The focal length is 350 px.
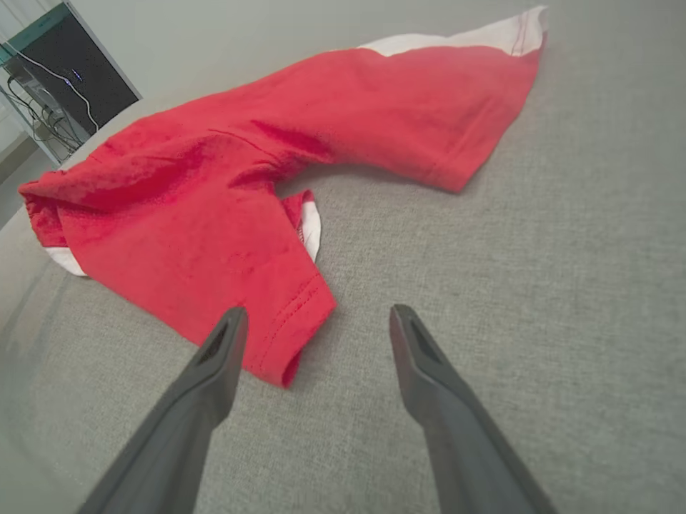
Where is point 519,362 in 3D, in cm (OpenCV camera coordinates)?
(6.3, 3.8, 12.8)

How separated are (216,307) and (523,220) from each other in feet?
0.474

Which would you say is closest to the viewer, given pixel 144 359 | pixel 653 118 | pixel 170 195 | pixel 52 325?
pixel 653 118

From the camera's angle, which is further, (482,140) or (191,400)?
(482,140)

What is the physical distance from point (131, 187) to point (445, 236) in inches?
7.85

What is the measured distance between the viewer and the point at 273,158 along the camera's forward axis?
198mm

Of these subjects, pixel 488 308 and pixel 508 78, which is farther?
pixel 508 78

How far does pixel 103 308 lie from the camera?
0.766 feet

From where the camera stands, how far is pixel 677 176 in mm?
149

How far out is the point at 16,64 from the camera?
4.000 feet

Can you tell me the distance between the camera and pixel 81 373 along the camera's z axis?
0.210 m

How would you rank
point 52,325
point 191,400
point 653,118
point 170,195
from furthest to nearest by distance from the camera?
point 52,325 → point 170,195 → point 653,118 → point 191,400

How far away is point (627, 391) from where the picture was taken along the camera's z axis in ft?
0.370

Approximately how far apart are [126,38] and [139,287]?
944 mm

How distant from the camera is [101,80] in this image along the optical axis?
151.7cm

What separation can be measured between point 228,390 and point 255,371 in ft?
0.235

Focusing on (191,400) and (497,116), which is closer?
(191,400)

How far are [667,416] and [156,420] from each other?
14.1cm

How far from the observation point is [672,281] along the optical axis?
4.98 inches

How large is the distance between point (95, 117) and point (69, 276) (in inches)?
61.95

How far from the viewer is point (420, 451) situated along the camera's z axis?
12.3 centimetres

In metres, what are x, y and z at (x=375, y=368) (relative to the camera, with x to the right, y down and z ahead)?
(0.013, 0.046, 0.144)

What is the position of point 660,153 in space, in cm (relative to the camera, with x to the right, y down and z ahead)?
(13.4, -4.4, 15.8)
